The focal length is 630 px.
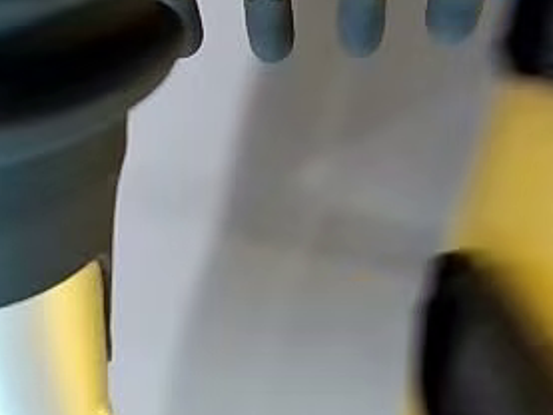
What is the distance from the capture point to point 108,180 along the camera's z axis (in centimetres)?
8.8

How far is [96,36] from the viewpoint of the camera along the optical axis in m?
0.074

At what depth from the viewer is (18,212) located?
0.080 m

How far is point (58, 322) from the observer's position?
115 millimetres

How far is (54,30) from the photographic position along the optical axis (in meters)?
0.070

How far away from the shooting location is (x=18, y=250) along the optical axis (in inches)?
3.35

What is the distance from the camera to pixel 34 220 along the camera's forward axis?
0.083 m

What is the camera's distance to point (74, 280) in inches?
4.53

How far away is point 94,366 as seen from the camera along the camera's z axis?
0.438 ft
